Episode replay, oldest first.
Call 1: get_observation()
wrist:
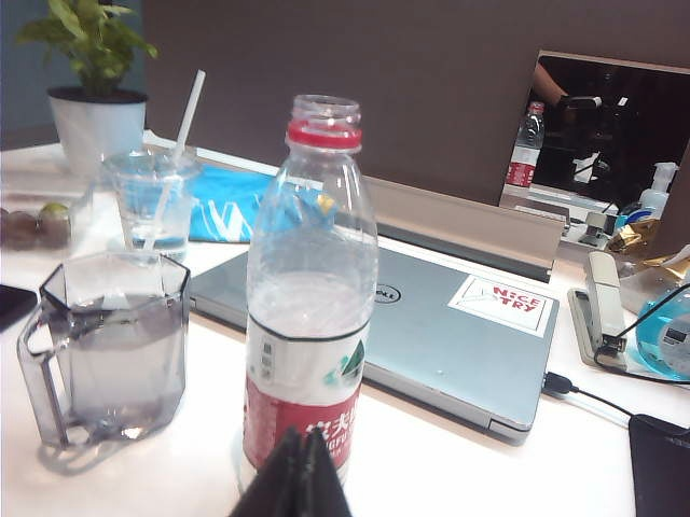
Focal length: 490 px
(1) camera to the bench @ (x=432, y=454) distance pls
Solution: 33.1 centimeters
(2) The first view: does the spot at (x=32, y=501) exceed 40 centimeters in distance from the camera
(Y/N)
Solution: N
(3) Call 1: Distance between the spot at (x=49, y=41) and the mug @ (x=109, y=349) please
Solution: 59.4 centimeters
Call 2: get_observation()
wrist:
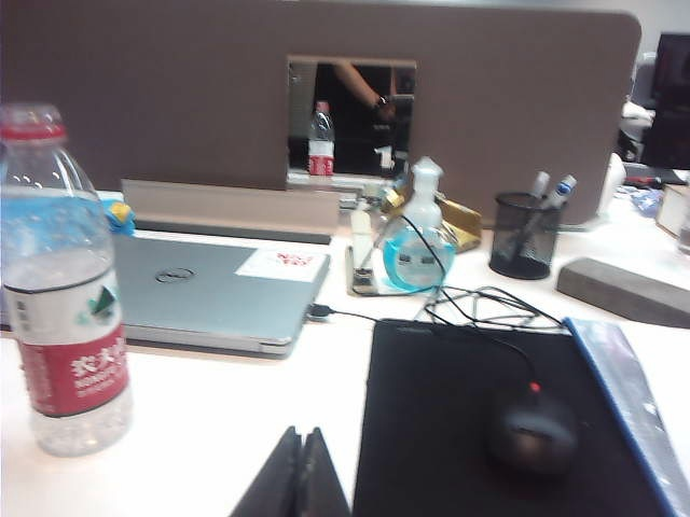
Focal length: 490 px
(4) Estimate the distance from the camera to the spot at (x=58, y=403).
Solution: 31.2 centimeters
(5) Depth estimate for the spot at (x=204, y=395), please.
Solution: 39.6 centimeters
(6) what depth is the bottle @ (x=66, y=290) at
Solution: 29.0 centimeters
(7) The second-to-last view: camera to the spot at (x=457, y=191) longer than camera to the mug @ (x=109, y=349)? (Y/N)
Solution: Y
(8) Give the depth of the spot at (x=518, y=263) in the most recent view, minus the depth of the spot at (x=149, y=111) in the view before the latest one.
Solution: -33.0 centimeters
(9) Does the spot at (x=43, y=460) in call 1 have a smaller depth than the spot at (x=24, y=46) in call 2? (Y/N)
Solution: Y
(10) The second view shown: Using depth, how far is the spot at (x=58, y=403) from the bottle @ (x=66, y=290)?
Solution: 7.9 centimeters
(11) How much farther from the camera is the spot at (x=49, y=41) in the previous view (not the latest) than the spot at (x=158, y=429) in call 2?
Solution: 30.9 centimeters
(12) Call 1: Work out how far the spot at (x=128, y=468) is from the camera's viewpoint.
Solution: 29.1 centimeters
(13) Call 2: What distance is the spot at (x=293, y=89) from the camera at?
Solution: 77.3 centimeters
